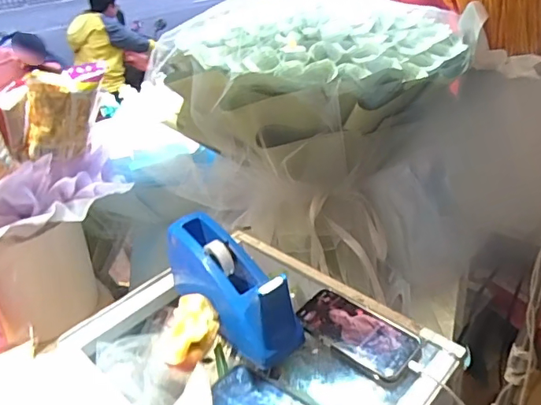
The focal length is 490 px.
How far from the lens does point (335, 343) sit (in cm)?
59.0

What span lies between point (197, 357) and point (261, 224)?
0.372m

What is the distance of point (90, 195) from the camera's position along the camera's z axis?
0.947 m

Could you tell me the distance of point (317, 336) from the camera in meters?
0.601

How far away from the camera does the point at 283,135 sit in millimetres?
664

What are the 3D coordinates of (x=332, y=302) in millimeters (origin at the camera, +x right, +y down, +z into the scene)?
(81, 129, 641)

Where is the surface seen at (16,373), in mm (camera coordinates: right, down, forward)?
(-306, 204, 613)

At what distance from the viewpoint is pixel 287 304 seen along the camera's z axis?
58.1cm

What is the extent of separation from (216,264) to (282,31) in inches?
13.97

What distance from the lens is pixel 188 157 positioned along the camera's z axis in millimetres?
1009

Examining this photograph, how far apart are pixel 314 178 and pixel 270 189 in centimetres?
12.5

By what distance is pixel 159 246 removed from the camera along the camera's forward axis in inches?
47.97

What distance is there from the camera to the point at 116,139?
1579mm

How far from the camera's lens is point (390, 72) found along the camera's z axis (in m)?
0.610

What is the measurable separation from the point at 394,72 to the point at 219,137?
0.295 metres

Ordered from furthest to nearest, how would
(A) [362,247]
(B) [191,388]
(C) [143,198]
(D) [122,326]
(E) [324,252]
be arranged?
(C) [143,198] → (E) [324,252] → (A) [362,247] → (D) [122,326] → (B) [191,388]

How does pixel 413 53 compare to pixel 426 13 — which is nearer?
pixel 413 53

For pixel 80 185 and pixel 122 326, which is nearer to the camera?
pixel 122 326

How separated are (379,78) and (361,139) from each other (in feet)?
0.314

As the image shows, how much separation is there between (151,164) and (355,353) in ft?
1.939

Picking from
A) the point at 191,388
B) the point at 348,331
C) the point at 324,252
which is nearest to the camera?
the point at 191,388

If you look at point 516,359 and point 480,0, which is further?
point 516,359

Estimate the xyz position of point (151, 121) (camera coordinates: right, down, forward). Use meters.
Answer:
(-0.394, -0.268, 1.617)
